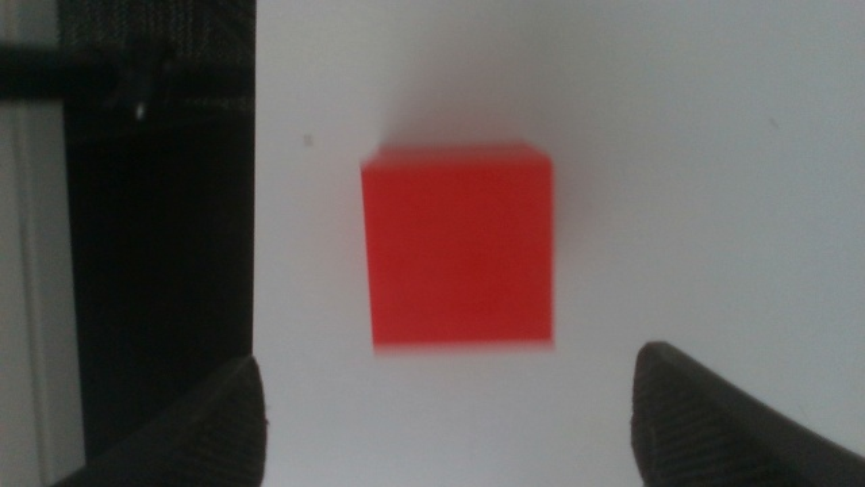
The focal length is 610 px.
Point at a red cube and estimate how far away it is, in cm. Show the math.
Pixel: (460, 249)
Endpoints: (366, 247), (551, 244)
Size in pixels = √((551 − 366)² + (247 − 244)²) = 185 px
Real size ≈ 4.9 cm
Distance = focal length × real size / size in pixels = 610 × 4.9 / 185 = 16.2 cm
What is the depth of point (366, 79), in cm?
21.1
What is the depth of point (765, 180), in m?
0.214
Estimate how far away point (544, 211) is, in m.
0.160
